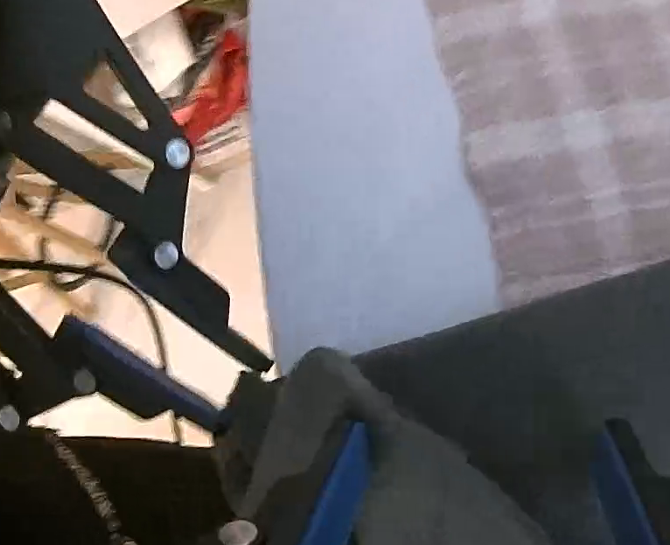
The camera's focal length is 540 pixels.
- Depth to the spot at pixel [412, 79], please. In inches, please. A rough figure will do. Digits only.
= 7
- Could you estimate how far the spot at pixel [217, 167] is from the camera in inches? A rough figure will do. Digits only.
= 50
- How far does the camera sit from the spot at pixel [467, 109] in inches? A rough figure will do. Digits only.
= 6
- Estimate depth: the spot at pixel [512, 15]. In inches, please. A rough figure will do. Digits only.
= 6
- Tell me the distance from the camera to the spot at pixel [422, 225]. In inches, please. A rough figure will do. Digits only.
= 6
